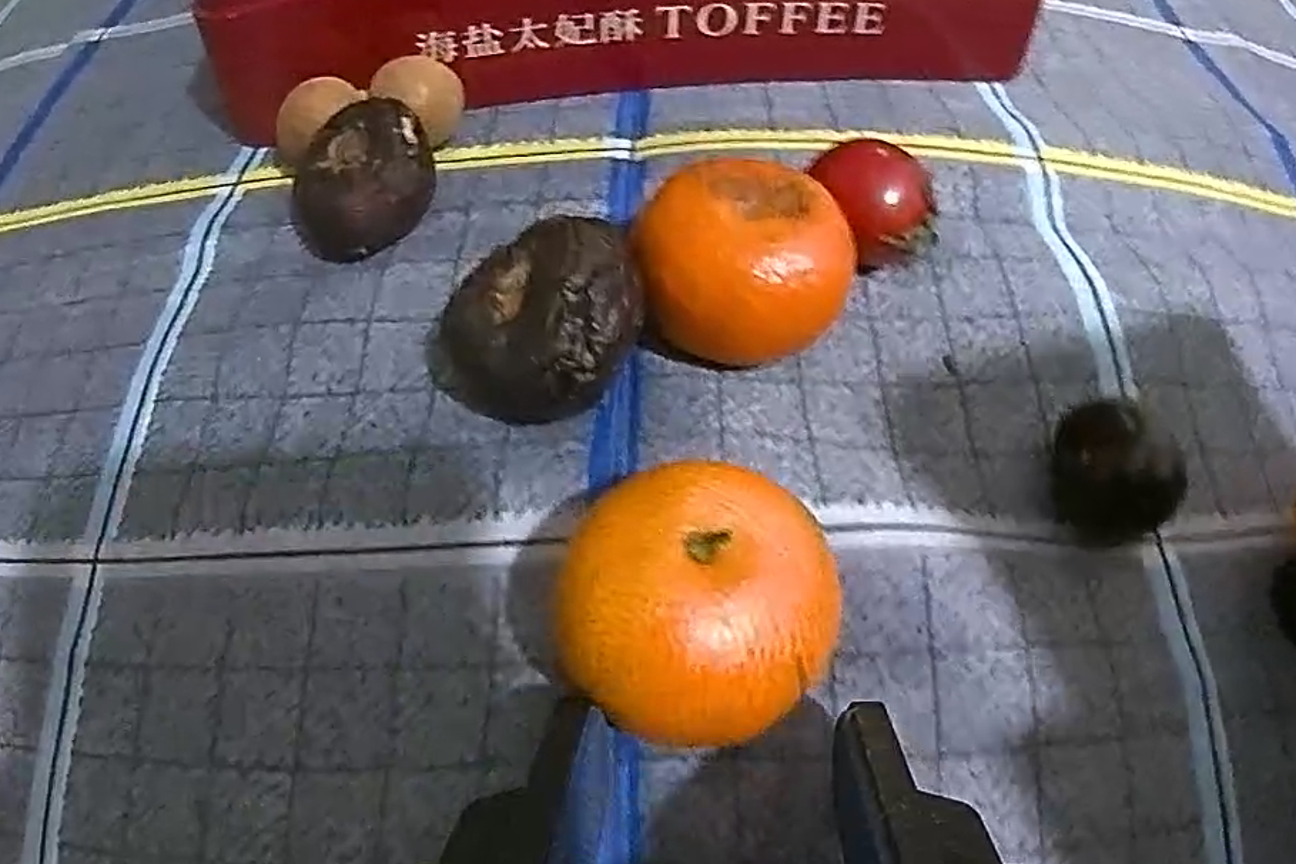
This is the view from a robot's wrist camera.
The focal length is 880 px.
Query: The orange at (x=697, y=602) less wide than 3in?
Result: yes
Query: The orange at (x=697, y=602) is how far from the camera? Measure in inches.
Result: 4.4in.
Query: If I drew a straight line from the red tomato-looking fruit at (x=880, y=184) to the orange at (x=697, y=602), how long would it be? Measure in inches.
Result: They're about 4.0in apart.
